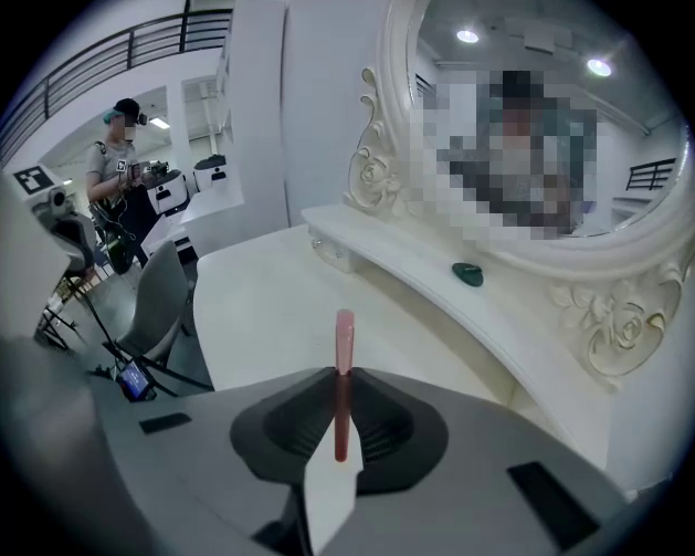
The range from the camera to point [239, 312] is 0.263 meters.
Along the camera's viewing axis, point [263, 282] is 0.327 meters out.
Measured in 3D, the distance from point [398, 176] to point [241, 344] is 0.399 meters.
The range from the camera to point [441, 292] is 0.207 meters.
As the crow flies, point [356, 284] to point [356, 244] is 0.089 meters.
